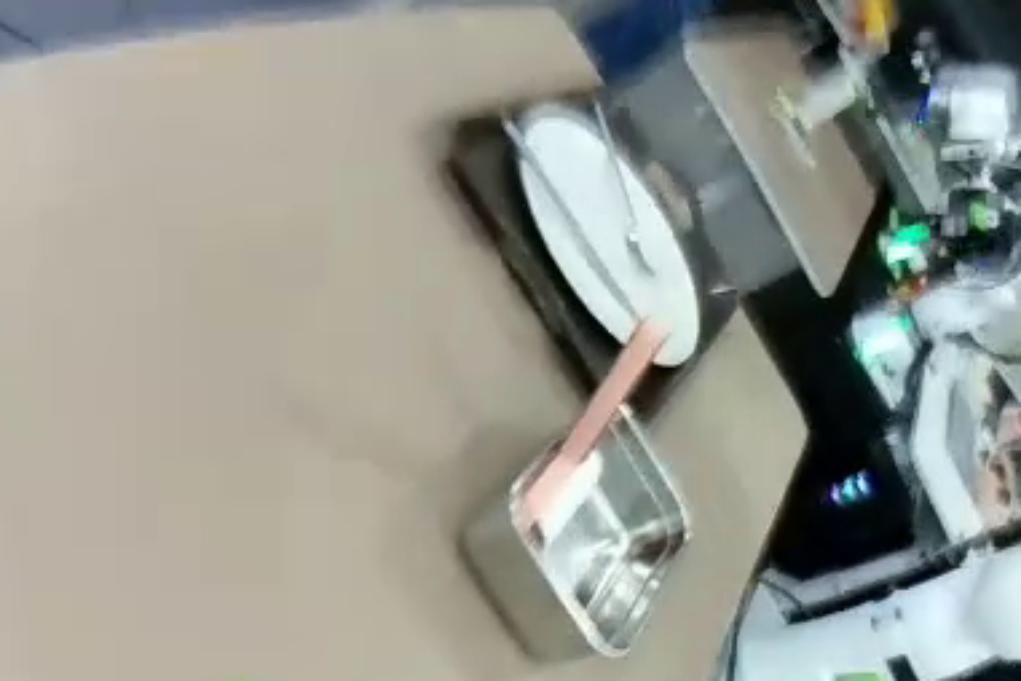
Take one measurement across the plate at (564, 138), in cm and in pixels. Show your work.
Real size ≈ 26.6 cm
Edges: (531, 110), (686, 358)
Size in pixels = √((686 − 531)² + (358 − 110)²) = 292 px
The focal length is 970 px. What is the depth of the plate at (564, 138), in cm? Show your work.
Depth = focal length × real size / size in pixels = 970 × 26.6 / 292 = 88.4 cm
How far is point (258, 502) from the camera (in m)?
0.475
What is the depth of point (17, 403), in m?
0.386
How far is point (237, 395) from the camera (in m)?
0.492
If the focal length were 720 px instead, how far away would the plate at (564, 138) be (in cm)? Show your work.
Depth = focal length × real size / size in pixels = 720 × 26.6 / 292 = 65.6 cm
